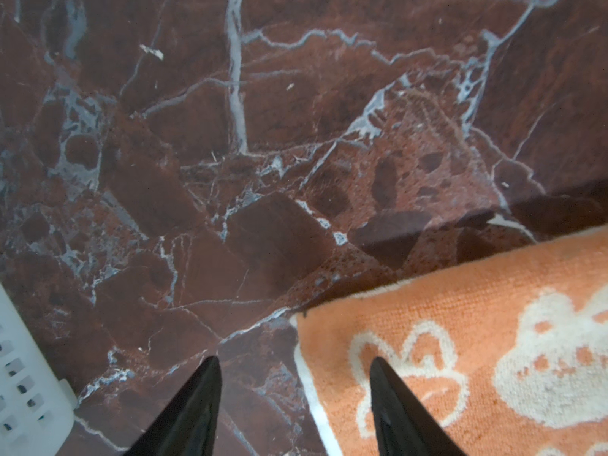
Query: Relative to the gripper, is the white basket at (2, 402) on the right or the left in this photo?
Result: left
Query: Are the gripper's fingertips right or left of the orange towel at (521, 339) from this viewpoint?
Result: left
